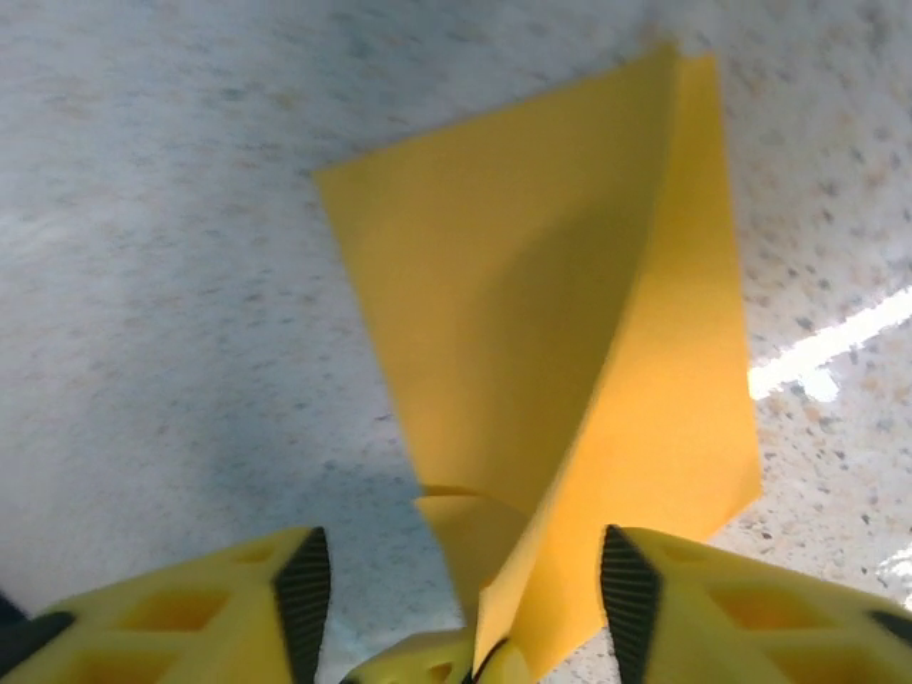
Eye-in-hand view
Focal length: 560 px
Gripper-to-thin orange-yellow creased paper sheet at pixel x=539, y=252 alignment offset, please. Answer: Right by 0.7in, up by 1.4in.
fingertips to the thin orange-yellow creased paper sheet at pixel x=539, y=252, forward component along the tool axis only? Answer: 2.1in.
